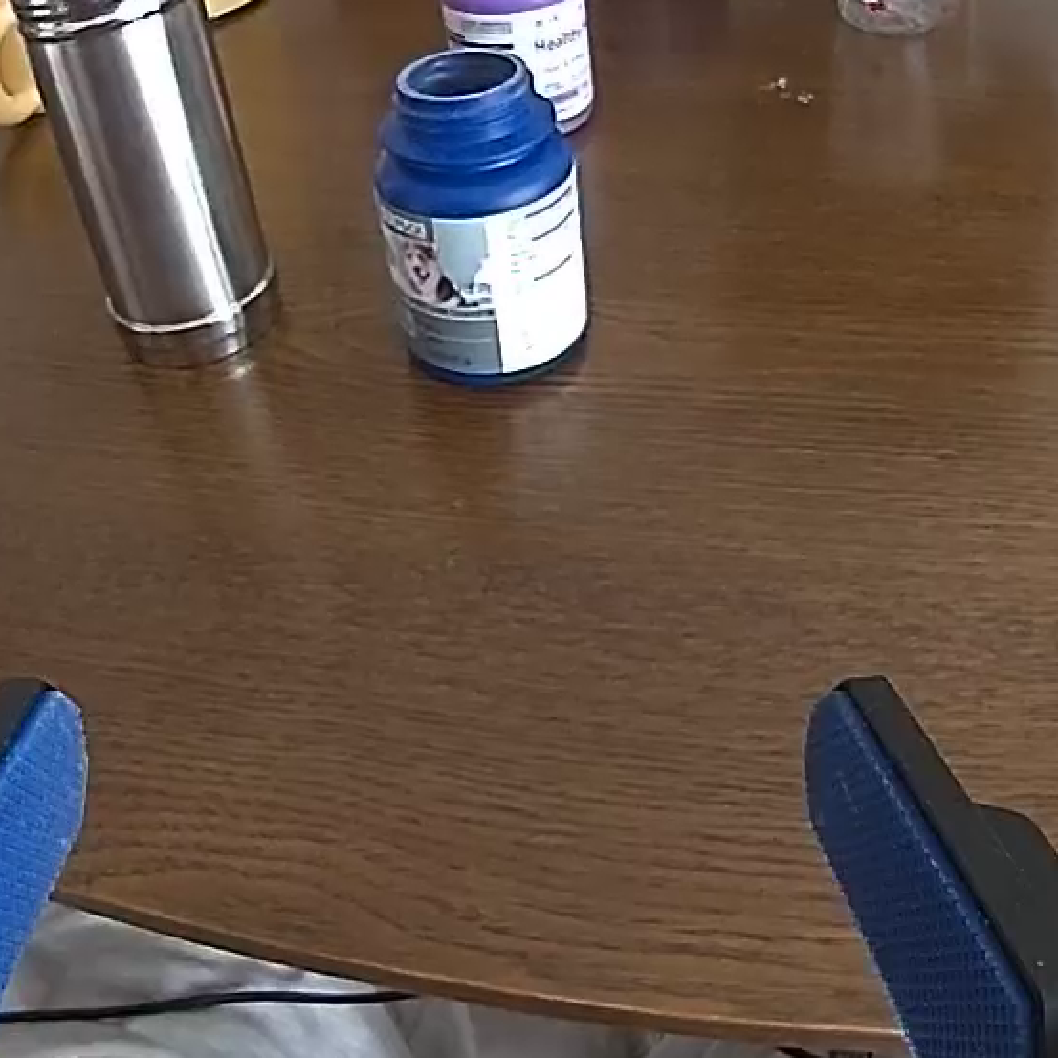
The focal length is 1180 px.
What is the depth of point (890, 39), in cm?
57.4
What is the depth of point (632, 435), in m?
0.359
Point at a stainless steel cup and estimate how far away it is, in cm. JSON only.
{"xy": [155, 140], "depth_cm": 36.9}
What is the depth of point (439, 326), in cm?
37.3
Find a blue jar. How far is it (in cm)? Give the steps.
Position in the image: (479, 226)
Edge pixels: (463, 45), (496, 382)
Size in the image = √((496 − 463)² + (382 − 45)²) = 339 px
Actual size ≈ 10.7 cm
Depth = focal length × actual size / size in the image = 1180 × 10.7 / 339 = 37.2 cm
